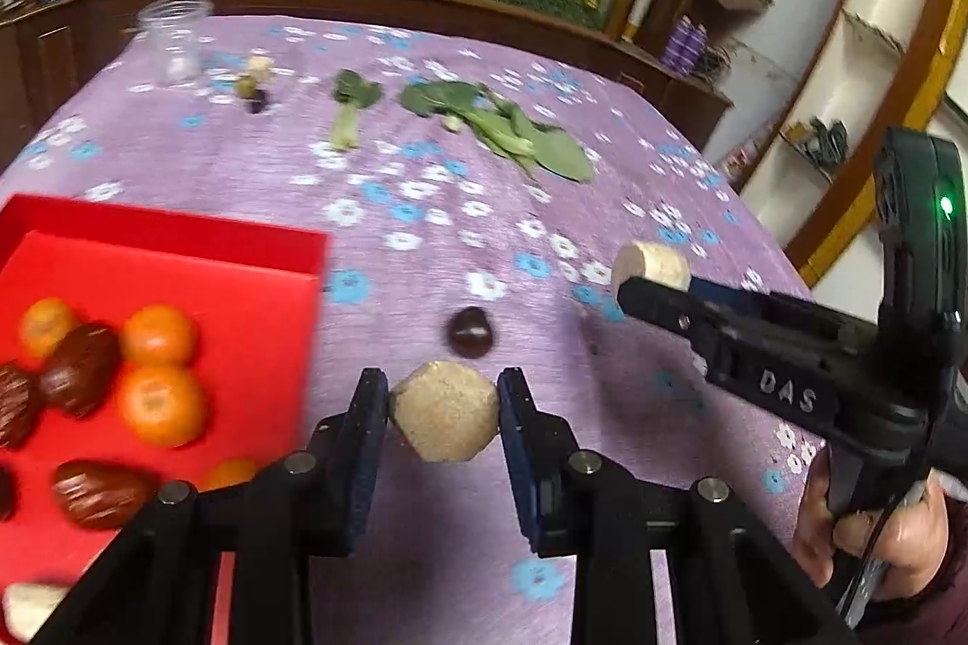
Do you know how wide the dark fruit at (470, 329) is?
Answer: 2.3 cm
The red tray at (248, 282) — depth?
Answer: 22.3 cm
